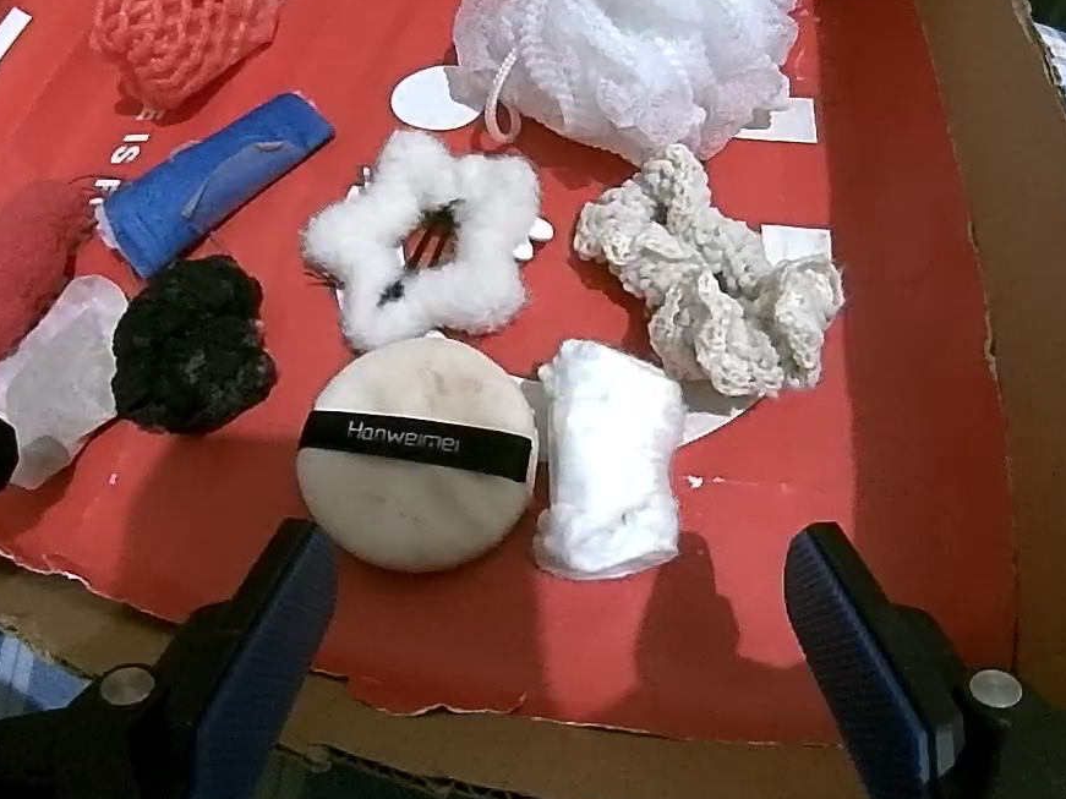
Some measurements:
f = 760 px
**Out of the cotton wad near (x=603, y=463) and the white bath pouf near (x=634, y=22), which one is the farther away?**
That would be the white bath pouf.

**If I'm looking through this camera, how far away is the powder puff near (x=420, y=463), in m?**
Roughly 0.157 meters from the viewpoint.

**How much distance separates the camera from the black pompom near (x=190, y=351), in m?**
The black pompom near (x=190, y=351) sits about 0.162 meters away.

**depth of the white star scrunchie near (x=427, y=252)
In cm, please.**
It's about 19.4 centimeters away.

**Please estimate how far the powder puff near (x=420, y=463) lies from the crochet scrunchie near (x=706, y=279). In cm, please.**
I'd say 7.2 centimeters.

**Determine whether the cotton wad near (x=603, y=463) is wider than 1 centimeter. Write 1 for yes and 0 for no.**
1

